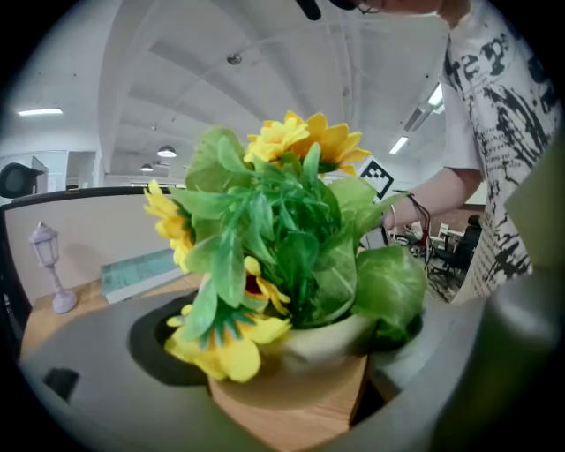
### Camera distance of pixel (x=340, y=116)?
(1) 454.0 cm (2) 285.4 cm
(2) 285.4 cm

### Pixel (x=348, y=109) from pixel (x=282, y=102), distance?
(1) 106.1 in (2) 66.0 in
(2) 66.0 in

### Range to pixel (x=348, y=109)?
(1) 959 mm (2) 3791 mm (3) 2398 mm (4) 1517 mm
(3) 2398 mm

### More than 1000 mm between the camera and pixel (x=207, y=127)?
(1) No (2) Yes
(2) Yes

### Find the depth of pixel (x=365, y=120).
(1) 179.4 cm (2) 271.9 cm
(2) 271.9 cm

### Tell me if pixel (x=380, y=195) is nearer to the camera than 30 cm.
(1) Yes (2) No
(1) Yes

